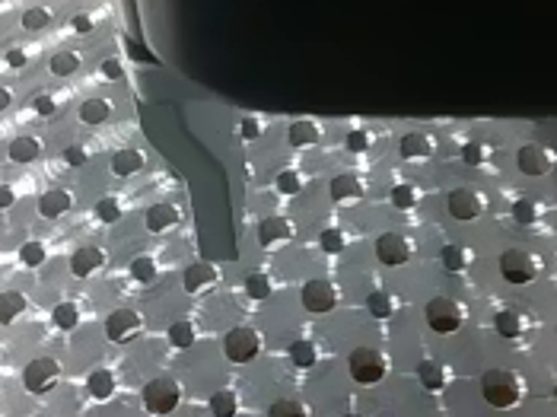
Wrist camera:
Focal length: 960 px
* **depth at the spot at pixel (415, 218):** 222 mm
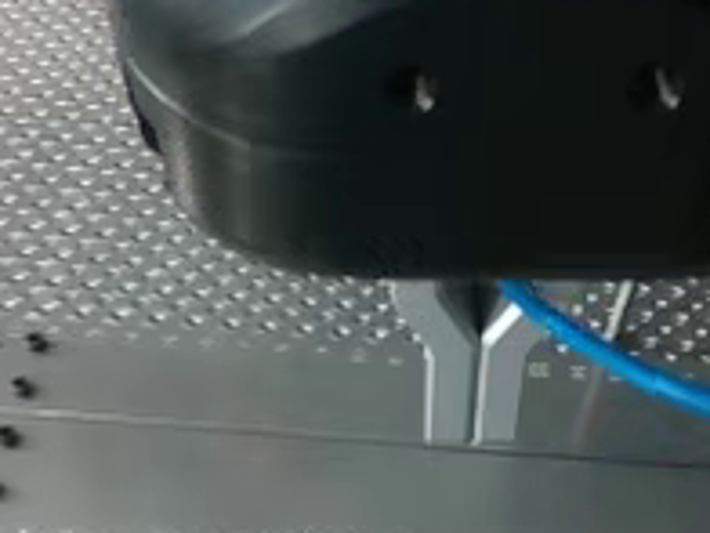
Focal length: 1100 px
* **depth at the spot at pixel (99, 299):** 605 mm
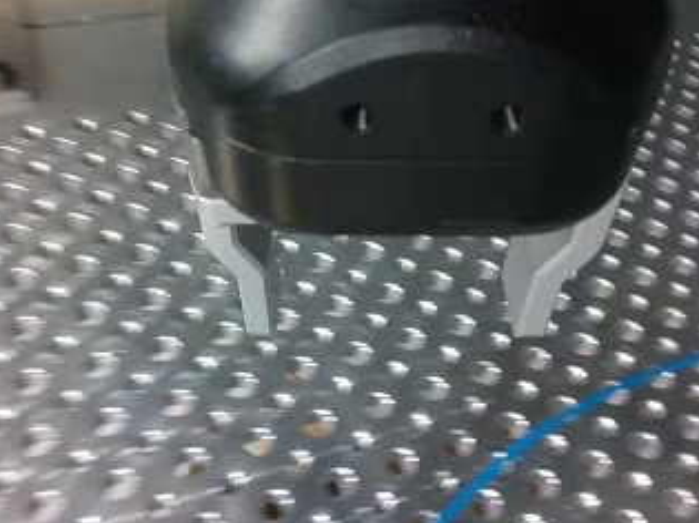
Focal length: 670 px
* **depth at the spot at pixel (362, 473):** 202 mm
